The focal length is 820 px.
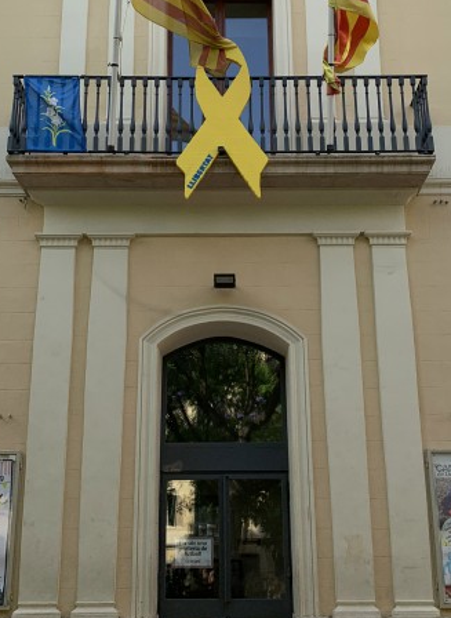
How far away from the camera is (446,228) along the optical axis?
9282 millimetres

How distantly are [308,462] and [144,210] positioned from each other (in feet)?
10.8

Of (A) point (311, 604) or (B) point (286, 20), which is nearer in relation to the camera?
(A) point (311, 604)

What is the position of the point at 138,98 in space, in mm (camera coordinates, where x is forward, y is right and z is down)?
(9636, -1031, -2492)

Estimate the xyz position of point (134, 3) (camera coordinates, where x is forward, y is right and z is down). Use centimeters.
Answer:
(866, -98, -328)

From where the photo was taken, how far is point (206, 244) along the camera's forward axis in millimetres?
9303

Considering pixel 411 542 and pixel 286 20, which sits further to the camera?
pixel 286 20

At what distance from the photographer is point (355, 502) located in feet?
27.9

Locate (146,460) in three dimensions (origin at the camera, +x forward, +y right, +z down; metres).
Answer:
(8.74, -0.81, 1.55)

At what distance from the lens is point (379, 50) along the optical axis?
9.92m

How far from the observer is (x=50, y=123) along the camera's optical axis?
921 cm

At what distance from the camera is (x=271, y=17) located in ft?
34.9

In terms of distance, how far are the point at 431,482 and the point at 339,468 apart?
3.09ft

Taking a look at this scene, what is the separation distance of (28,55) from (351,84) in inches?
156

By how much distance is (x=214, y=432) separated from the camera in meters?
9.41

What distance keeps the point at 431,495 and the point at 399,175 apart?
132 inches

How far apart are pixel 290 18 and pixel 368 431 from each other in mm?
5129

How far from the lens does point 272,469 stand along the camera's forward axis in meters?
9.22

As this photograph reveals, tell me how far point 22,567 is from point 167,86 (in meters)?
5.37

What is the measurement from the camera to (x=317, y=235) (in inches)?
363
